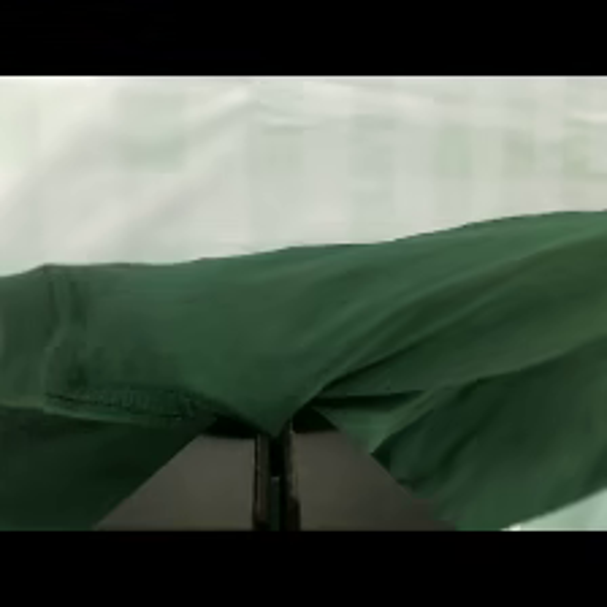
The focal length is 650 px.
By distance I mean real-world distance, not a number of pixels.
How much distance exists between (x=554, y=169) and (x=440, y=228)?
14.4 cm

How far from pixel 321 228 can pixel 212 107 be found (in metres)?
0.101

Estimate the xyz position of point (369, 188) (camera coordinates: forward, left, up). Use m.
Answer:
(0.428, -0.057, 0.083)

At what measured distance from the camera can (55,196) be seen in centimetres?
31.7

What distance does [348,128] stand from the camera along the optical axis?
0.414 meters

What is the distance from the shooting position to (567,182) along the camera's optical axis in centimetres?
55.1

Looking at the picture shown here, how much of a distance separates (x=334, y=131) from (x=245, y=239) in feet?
0.311

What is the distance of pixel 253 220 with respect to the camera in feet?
1.250

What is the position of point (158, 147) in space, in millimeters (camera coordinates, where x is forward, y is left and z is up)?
(345, 66, 88)

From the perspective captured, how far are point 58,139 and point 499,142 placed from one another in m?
0.332

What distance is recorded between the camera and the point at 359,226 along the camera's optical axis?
42.7cm

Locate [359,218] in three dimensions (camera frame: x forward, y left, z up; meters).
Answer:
(0.426, -0.050, 0.063)

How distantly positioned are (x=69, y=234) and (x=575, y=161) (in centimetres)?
43.5

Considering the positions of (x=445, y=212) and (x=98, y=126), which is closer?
(x=98, y=126)

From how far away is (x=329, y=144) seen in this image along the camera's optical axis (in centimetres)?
40.7

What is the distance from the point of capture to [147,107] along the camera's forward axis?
1.114ft

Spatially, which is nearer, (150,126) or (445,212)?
(150,126)

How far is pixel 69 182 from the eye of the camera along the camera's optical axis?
0.320m

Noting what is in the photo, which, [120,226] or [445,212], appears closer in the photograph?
[120,226]

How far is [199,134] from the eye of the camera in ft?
1.172

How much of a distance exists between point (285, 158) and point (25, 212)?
0.506 ft
